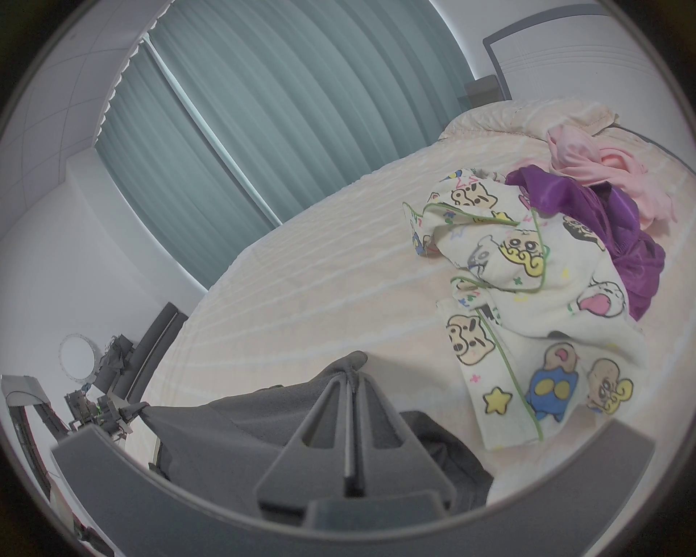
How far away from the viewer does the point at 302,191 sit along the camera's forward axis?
1320 millimetres

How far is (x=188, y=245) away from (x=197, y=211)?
1.580ft

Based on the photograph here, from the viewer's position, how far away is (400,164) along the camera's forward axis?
0.75m

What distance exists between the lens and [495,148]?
0.37m

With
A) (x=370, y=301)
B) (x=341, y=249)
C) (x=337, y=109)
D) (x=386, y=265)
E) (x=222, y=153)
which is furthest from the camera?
(x=222, y=153)

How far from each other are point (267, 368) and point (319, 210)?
75.1 cm

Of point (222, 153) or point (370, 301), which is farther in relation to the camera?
point (222, 153)

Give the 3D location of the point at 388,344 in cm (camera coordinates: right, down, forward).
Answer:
(4.3, 7.0, 19.2)

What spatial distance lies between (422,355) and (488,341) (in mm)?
61

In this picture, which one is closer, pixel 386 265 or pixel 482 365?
pixel 482 365

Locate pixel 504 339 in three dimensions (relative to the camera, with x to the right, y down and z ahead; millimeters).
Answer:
(125, 49, 119)

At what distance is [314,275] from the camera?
0.40 meters

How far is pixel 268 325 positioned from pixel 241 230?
60.63 inches

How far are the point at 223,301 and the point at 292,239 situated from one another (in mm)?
378

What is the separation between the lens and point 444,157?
518mm

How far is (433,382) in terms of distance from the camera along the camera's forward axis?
0.461 ft

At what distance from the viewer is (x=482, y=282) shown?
15.5cm

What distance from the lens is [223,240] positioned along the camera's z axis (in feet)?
5.34

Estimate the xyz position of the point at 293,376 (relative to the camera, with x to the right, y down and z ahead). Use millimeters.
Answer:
(-72, 130, 226)

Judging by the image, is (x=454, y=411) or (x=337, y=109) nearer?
(x=454, y=411)

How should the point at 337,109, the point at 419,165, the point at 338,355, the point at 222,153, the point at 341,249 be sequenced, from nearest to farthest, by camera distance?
the point at 338,355 < the point at 341,249 < the point at 419,165 < the point at 337,109 < the point at 222,153

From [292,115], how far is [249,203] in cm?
76.5

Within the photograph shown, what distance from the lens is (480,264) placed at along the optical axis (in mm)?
140
